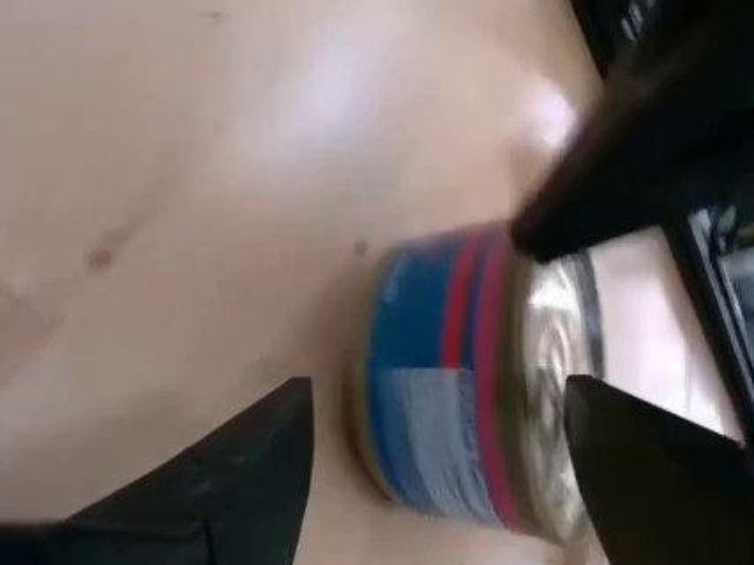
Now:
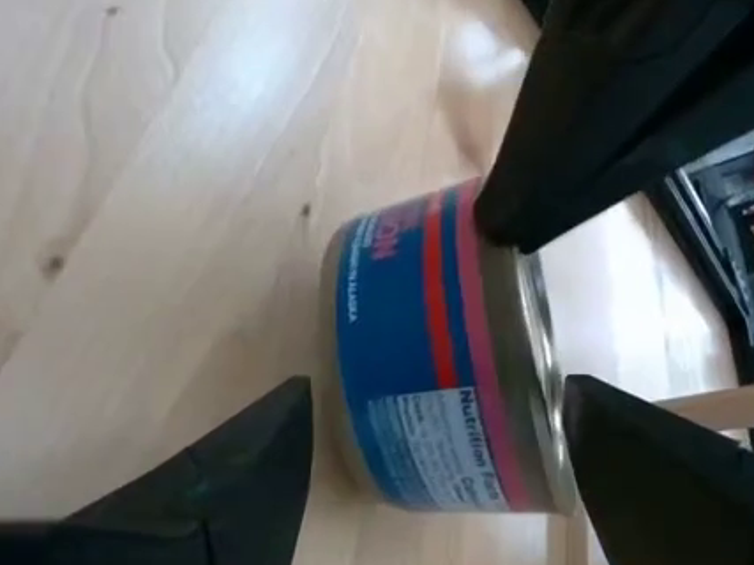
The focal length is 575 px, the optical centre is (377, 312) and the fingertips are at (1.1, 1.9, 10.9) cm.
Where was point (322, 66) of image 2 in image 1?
[404, 105]
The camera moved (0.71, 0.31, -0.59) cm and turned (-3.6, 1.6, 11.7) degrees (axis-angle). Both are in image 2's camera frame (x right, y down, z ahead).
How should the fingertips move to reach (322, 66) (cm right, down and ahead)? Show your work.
In image 1: (404, 105)
Lens distortion: small
Corrected for the turn = (404, 105) rotated by (3.6, -1.6, -11.7) degrees = (341, 64)
Parallax in x = 341 − 322 = 19 px
Pixels from centre = 341 − 377 = -36 px
Depth = (focal length × move right − pixels from centre × move ahead) ÷ parallax = (575 × 0.71 − (-36) × (-0.59)) ÷ 19 = (408.25 − 21.24) ÷ 19 = 387.01 ÷ 19 = 20.4 cm
Right of the camera = (x − centre x) × depth ÷ focal length = (322 − 377) × 20.4 ÷ 575 = -2.0 cm
Down from the camera = (y − centre y) × depth ÷ focal length = (66 − 312) × 20.4 ÷ 575 = -8.7 cm
Offset = (right, down, depth) − fingertips = (-2.0, -8.7, 20.4) − (1.1, 1.9, 10.9) = (-3.1, -10.6, 9.5) cm
Between the fingers? no
